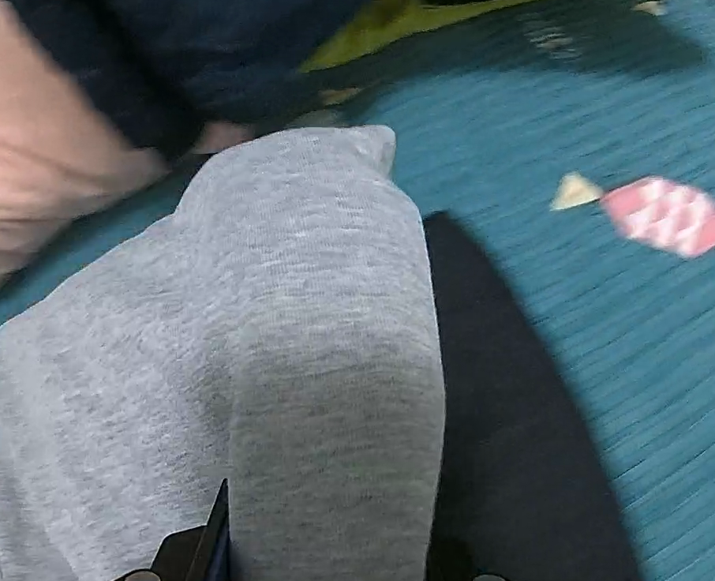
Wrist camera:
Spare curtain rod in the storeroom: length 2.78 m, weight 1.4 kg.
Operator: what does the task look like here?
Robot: handling or folding grey fabric
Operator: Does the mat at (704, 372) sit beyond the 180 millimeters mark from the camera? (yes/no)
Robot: yes
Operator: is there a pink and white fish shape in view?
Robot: Yes, there's a pink and white fish shape on the right.
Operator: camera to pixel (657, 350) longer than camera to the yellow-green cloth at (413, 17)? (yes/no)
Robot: no
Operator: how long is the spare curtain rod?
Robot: 2.78 m
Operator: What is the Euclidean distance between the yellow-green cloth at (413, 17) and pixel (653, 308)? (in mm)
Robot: 365 millimeters
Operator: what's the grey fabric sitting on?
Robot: The grey fabric is on a teal ribbed fabric surface.
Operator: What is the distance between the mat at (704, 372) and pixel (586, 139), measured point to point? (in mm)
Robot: 210 millimeters
